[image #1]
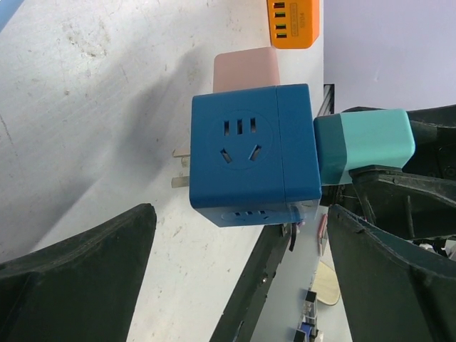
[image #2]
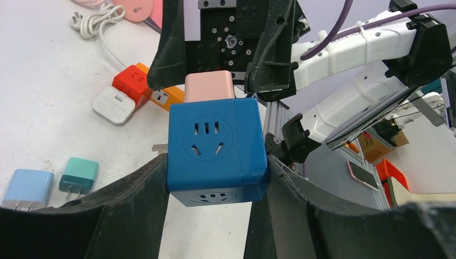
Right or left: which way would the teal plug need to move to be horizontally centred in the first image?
left
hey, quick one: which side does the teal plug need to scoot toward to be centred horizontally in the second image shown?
right
